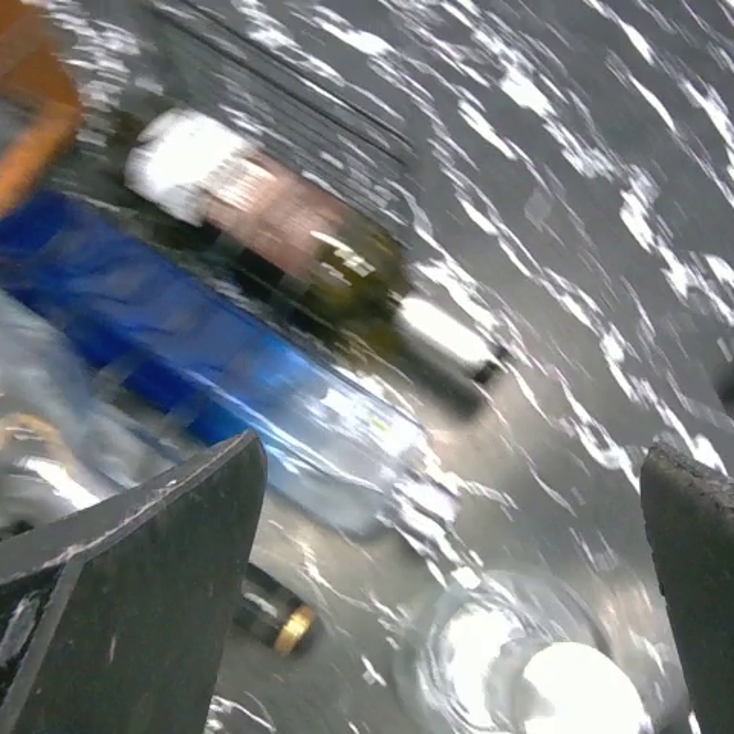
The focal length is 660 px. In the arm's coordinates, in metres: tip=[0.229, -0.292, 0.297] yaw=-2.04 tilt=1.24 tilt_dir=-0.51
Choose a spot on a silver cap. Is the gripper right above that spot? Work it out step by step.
Silver cap: pixel (444, 343)
Spot straight below the gripper: (395, 561)
Error right in the image ≈ 0.023 m
Error up in the image ≈ 0.124 m
Image right, in the arm's axes = (cos(yaw), sin(yaw)) = (cos(-2.04), sin(-2.04)) = (-0.452, -0.892)
Image up, in the arm's axes = (-sin(yaw), cos(yaw)) = (0.892, -0.452)
Move = error right × image right + error up × image up = 0.023 × (-0.452, -0.892) + 0.124 × (0.892, -0.452) = (0.100, -0.077) m
New position = tip + move = (0.229, -0.292) + (0.100, -0.077) = (0.329, -0.369) m
Length of the move = √(0.100² + (-0.077)²) = 0.126 m
Lined up (within 0.02 m)? 0.126 ≥ 0.02, so no
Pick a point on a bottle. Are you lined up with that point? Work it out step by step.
Bottle: pixel (314, 256)
Spot straight below the gripper: (395, 561)
Error right in the image ≈ -0.057 m
Error up in the image ≈ 0.168 m
Image right, in the arm's axes = (cos(yaw), sin(yaw)) = (cos(-2.04), sin(-2.04)) = (-0.452, -0.892)
Image up, in the arm's axes = (-sin(yaw), cos(yaw)) = (0.892, -0.452)
Move = error right × image right + error up × image up = -0.057 × (-0.452, -0.892) + 0.168 × (0.892, -0.452) = (0.176, -0.025) m
New position = tip + move = (0.229, -0.292) + (0.176, -0.025) = (0.405, -0.317) m
Length of the move = √(0.176² + (-0.025)²) = 0.178 m
Lined up (within 0.02 m)? 0.178 ≥ 0.02, so no
